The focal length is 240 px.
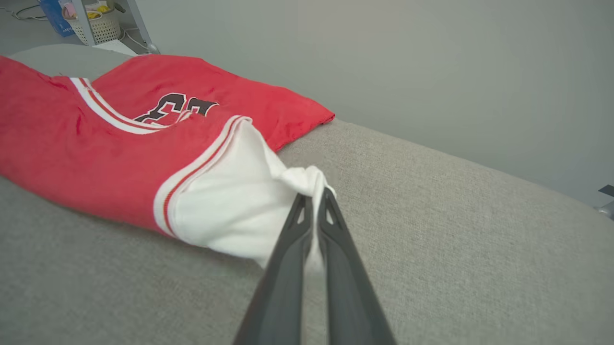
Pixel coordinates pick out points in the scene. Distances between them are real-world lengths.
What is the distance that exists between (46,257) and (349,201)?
261mm

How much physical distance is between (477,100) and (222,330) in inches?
18.69

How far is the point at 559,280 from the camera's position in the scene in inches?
7.94

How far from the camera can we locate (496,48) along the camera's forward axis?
333 millimetres

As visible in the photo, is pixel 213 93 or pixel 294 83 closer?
pixel 213 93

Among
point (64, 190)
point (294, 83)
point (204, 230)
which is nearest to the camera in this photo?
point (204, 230)

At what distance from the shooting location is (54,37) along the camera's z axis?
1259 millimetres

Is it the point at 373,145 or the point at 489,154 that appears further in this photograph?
the point at 489,154

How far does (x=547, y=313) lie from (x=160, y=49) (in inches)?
37.37

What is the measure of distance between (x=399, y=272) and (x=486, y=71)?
0.355 metres

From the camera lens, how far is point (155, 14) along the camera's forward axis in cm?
60.9

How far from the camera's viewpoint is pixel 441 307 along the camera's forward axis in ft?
0.581

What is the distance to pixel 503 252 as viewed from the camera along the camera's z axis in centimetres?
21.3

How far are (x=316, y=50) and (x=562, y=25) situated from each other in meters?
0.365

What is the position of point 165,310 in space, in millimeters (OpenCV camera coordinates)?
(-99, 98, 163)

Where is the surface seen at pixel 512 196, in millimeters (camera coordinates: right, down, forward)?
(241, 29, 268)

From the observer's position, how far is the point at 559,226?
0.803 ft

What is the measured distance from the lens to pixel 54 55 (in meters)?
0.406

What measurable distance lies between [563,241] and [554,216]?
0.113 feet

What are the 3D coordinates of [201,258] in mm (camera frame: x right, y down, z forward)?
(-83, 70, 186)

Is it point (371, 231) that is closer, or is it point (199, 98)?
point (371, 231)

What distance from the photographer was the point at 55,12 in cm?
118.4

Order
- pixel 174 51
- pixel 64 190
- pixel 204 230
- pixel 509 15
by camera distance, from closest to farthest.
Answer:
1. pixel 204 230
2. pixel 64 190
3. pixel 509 15
4. pixel 174 51
